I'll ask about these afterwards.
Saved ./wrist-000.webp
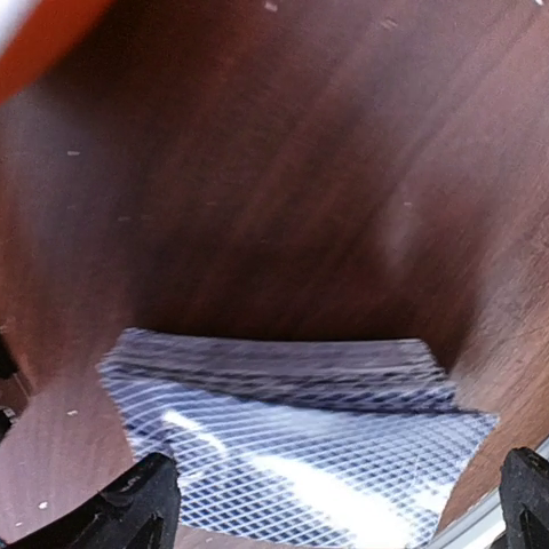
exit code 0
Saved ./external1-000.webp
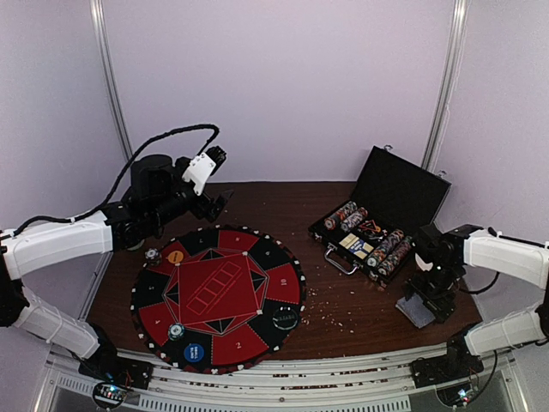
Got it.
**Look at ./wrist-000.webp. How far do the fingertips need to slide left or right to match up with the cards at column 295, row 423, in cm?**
left by 1.0 centimetres

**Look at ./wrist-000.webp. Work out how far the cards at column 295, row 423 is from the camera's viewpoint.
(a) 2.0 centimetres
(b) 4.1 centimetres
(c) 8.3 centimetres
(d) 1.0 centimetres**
c

